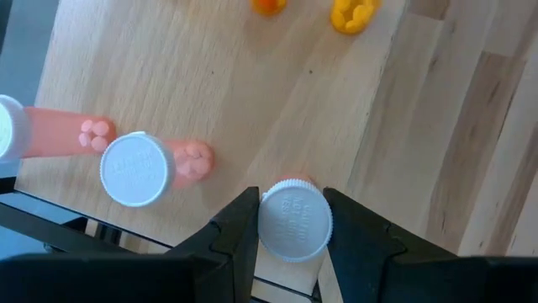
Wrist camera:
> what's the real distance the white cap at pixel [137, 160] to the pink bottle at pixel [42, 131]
5.9 centimetres
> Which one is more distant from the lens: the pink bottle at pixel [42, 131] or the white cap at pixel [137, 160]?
the pink bottle
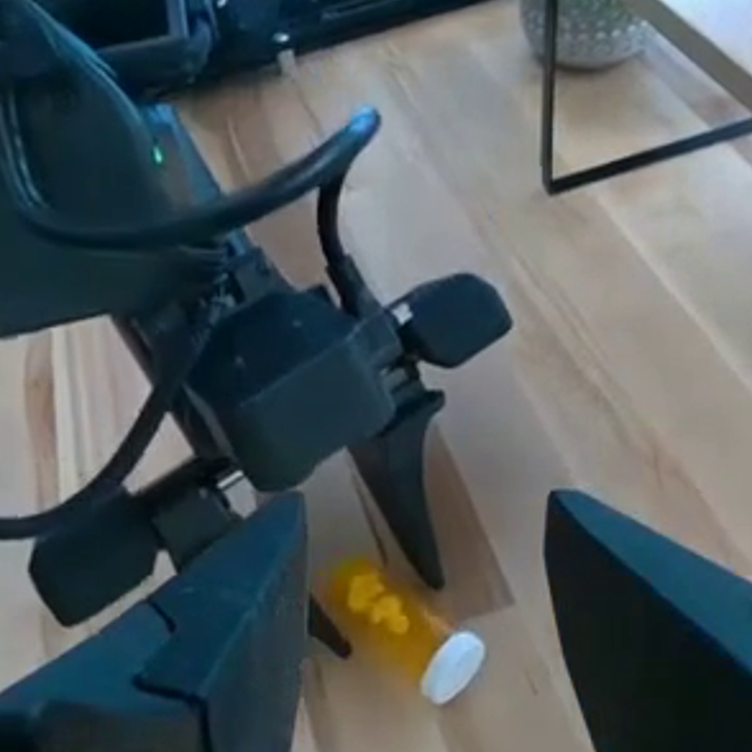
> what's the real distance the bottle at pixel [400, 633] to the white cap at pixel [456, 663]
2.6 centimetres
